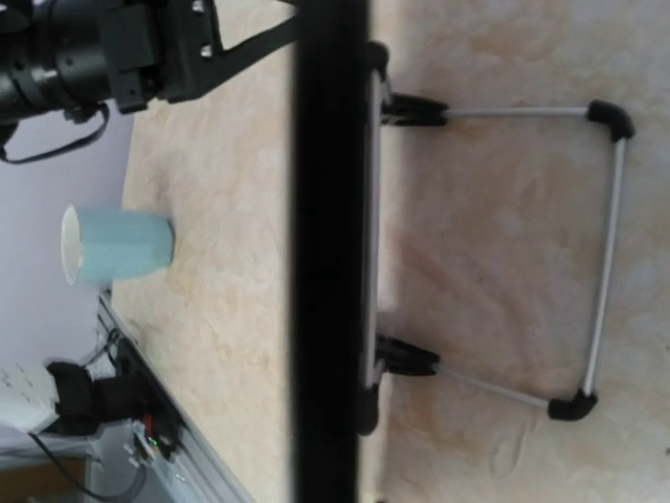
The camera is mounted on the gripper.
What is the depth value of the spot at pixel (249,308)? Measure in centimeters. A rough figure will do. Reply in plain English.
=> Looks like 48 cm.
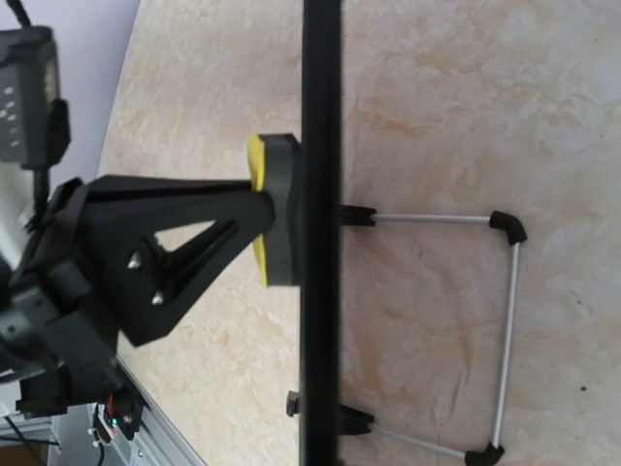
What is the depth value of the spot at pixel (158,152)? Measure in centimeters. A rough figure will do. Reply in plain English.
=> Looks like 59 cm.
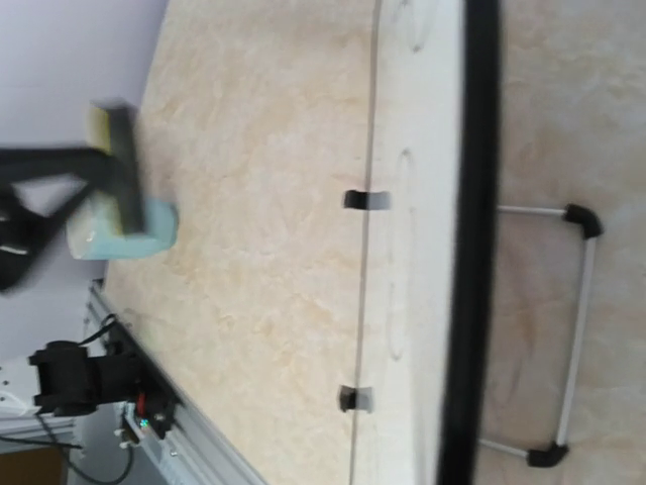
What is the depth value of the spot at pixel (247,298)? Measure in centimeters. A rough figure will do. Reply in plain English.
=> Looks like 51 cm.
